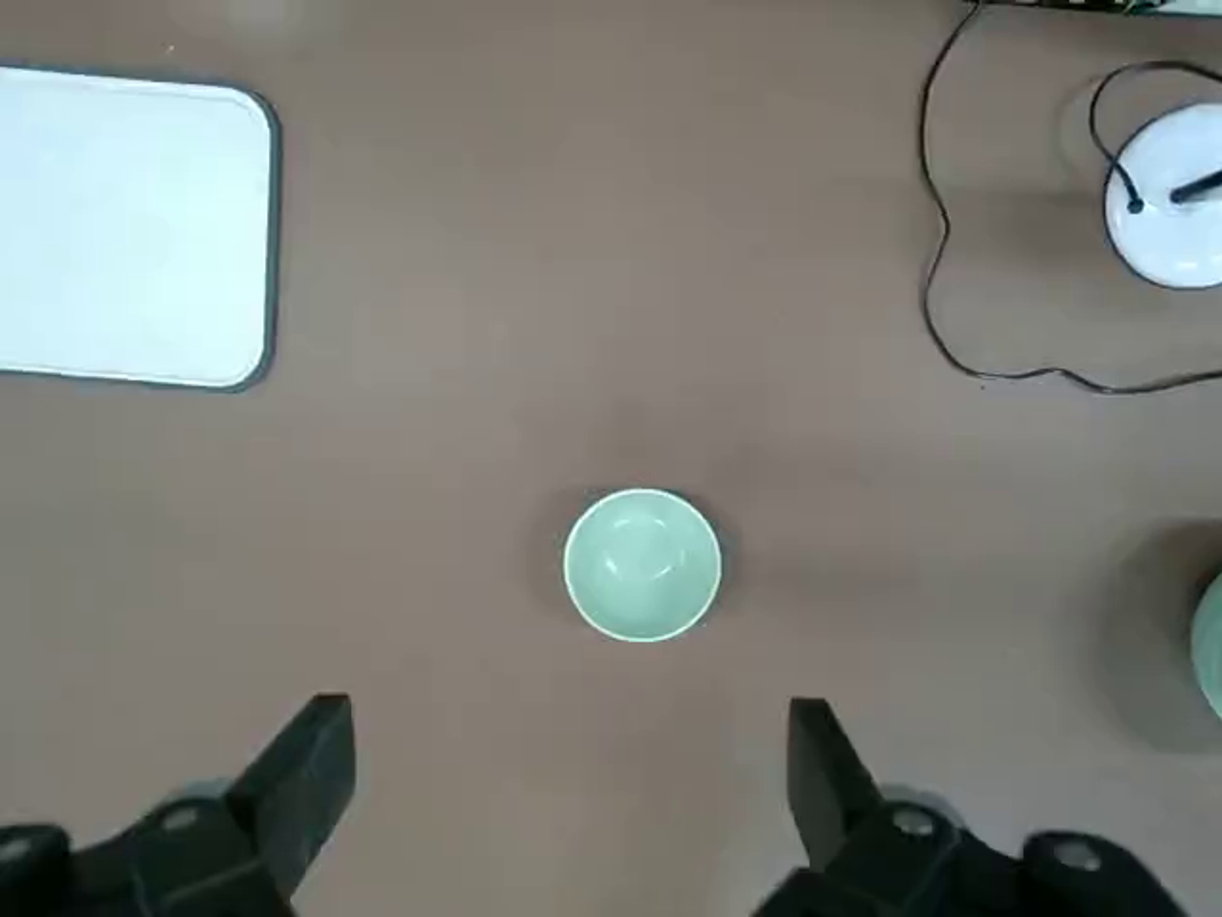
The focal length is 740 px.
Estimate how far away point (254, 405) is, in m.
0.620
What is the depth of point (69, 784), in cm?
65.6
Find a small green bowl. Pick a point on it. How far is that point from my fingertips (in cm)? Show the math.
Where the fingertips would meet: at (575, 709), depth ≈ 15.6 cm
Small green bowl: at (644, 562), depth ≈ 61.6 cm
Ahead = object depth - fingertip depth = 61.6 - 15.6 = 46.0 cm
Right of the fingertips ≈ 3.3 cm
Down from the fingertips ≈ 2.7 cm
Distance = √(ahead² + right² + down²) = √(46.0² + 3.3² + 2.7²) = 46.2 cm
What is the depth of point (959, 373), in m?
0.605
